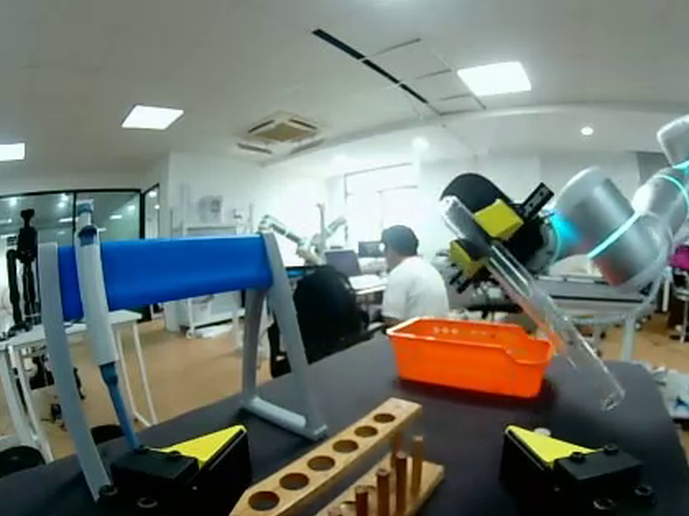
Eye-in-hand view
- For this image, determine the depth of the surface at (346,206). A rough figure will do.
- 6.5 m
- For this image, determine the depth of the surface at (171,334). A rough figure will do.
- 4.3 m
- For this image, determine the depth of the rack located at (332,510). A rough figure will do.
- 0.2 m
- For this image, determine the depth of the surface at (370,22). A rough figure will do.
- 2.1 m
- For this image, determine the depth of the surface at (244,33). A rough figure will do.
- 2.1 m
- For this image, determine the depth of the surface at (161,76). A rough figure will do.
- 2.5 m
